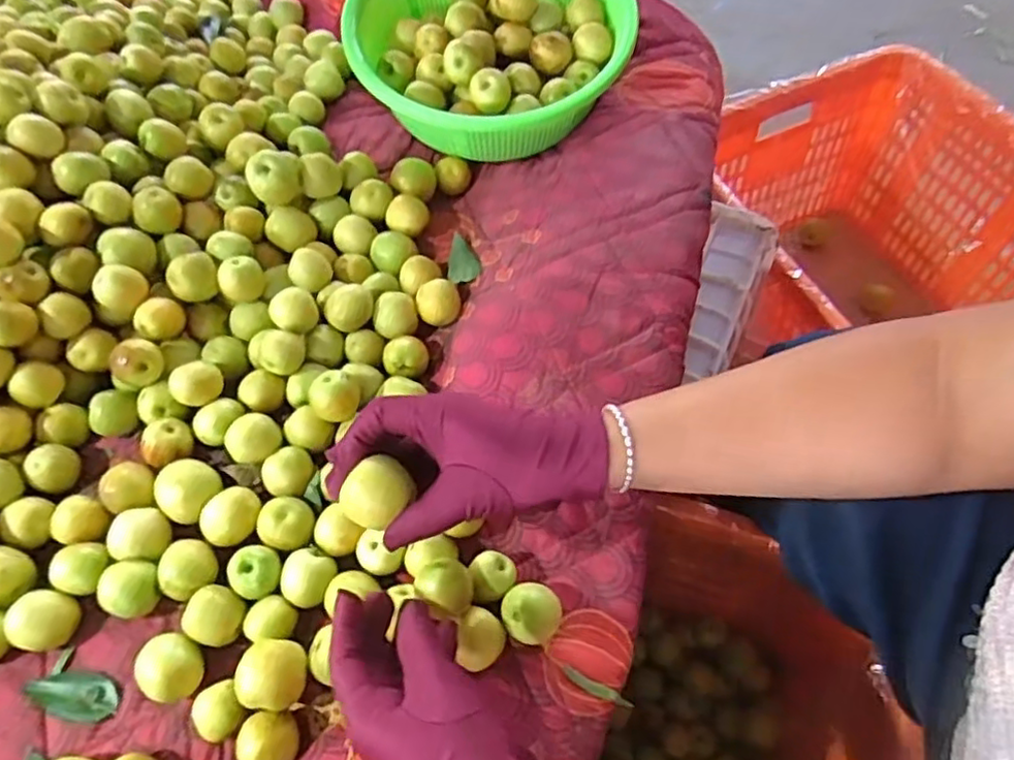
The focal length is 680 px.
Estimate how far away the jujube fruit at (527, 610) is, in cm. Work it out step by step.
Edges: (531, 582), (531, 646)
Physical size ≈ 4.1 cm
Apparent size = 646 - 582 = 64 px
Depth = focal length · physical size / apparent size = 680 · 4.1 / 64 = 43.6 cm
